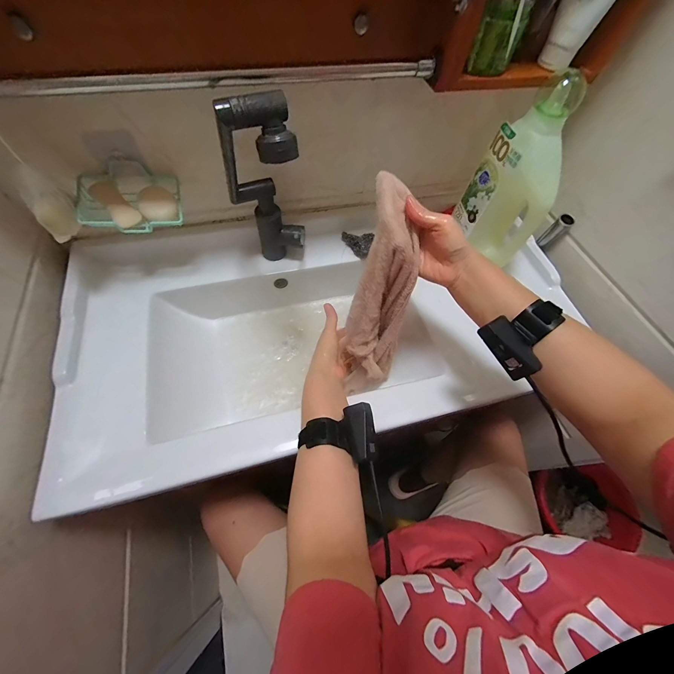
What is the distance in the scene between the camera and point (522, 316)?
1.089 ft

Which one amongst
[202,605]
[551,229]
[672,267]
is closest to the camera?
[672,267]

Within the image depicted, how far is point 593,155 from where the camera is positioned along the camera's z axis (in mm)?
535

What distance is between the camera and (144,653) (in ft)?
1.74

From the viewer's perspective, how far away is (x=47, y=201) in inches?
15.12

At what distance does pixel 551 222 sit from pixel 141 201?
0.78 metres

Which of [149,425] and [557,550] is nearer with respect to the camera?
[557,550]

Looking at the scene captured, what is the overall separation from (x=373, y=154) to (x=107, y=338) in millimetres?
573

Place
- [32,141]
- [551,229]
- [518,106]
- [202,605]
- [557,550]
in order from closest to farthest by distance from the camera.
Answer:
1. [557,550]
2. [32,141]
3. [518,106]
4. [551,229]
5. [202,605]

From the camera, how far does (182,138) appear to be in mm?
464

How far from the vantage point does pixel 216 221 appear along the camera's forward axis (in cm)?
57.7

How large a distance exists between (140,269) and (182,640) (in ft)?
2.87

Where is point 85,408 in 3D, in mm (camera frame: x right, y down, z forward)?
(-361, 103, 416)

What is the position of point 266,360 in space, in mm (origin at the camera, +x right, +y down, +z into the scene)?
(-147, 49, 604)

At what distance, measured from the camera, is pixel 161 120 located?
434 millimetres

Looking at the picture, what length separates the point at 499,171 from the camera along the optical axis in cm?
48.0

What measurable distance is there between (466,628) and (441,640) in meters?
0.02

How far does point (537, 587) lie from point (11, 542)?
1.838ft

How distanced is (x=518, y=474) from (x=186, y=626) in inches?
34.22

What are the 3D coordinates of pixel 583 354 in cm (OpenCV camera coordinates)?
(25.2, 1.8, 29.6)

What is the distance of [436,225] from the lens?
0.35 meters

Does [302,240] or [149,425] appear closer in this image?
[149,425]

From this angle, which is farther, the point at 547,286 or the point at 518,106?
the point at 547,286
